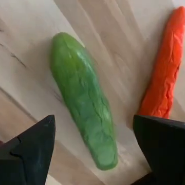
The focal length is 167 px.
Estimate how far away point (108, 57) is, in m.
0.169
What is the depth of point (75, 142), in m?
0.205
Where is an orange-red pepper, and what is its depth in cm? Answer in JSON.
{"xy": [164, 72], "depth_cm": 16.3}
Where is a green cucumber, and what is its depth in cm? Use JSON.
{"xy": [81, 104], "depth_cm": 14.6}
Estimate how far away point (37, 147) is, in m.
0.071
